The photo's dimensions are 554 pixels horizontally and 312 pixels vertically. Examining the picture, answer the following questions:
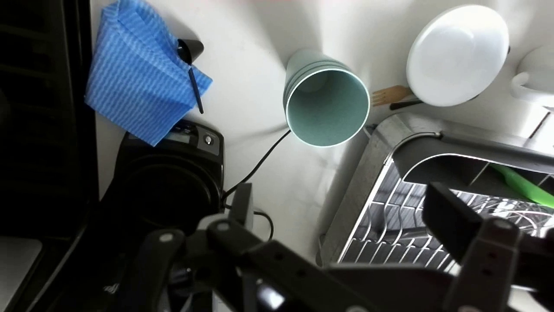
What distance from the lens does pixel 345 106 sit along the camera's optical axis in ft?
1.31

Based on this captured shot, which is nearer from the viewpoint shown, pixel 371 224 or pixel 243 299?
pixel 243 299

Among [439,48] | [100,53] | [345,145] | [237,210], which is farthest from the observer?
[345,145]

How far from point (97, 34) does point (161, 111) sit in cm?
12.3

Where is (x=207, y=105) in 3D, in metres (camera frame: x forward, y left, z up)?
(0.489, 0.110, 0.081)

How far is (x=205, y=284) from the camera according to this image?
0.378 ft

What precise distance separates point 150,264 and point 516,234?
0.397ft

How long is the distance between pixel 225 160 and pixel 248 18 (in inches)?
9.14

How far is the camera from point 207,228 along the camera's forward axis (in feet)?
0.38

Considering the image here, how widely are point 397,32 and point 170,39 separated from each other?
0.31 metres

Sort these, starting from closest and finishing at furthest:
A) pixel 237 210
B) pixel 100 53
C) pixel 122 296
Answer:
pixel 122 296 → pixel 237 210 → pixel 100 53

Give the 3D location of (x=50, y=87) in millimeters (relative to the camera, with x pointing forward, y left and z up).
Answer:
(426, 306, 95)

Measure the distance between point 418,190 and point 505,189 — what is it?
14.5cm

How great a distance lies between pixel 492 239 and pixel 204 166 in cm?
43.0

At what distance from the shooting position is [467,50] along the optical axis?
0.46 meters

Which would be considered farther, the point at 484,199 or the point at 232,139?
the point at 484,199

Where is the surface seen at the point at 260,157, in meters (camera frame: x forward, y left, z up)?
(0.546, 0.032, 0.001)

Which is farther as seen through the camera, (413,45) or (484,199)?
(484,199)

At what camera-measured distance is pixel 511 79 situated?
1.643 ft

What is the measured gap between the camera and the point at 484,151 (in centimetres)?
40.0

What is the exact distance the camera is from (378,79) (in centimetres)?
48.5

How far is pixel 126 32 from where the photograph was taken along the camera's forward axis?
404 millimetres

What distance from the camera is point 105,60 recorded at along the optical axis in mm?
424
